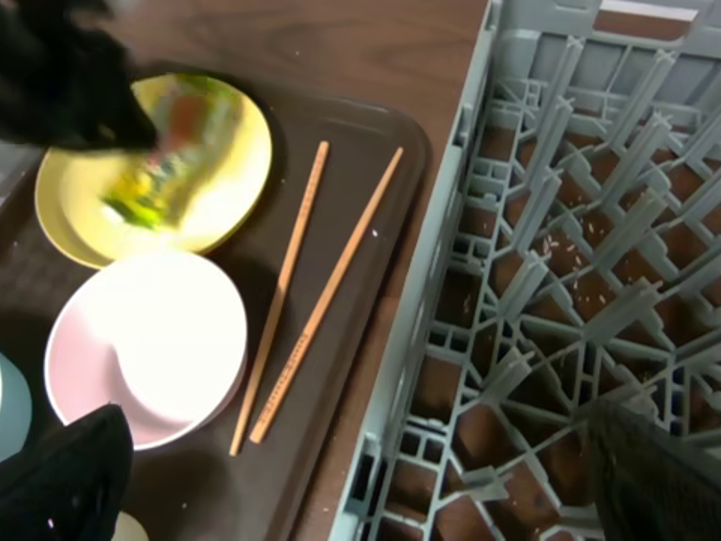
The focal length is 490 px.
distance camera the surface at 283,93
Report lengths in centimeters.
Estimated at 42.1 cm.
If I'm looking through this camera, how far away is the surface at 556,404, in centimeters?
The camera is 28.9 cm from the surface at 556,404.
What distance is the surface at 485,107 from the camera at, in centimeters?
The camera is 38.0 cm from the surface at 485,107.
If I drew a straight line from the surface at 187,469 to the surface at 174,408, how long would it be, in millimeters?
~39 mm
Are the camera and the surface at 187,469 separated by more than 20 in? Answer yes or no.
No
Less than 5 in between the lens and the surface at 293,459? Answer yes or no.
No
